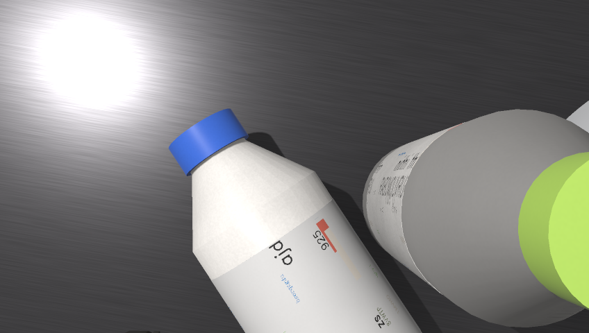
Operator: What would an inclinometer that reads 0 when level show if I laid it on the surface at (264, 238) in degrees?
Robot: 2 degrees
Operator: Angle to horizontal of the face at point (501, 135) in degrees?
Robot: 65 degrees
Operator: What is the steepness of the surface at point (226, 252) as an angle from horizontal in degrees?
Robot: 28 degrees
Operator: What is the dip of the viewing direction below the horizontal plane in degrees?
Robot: 88 degrees
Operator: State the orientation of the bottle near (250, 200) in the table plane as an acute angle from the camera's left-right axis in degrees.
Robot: 56 degrees
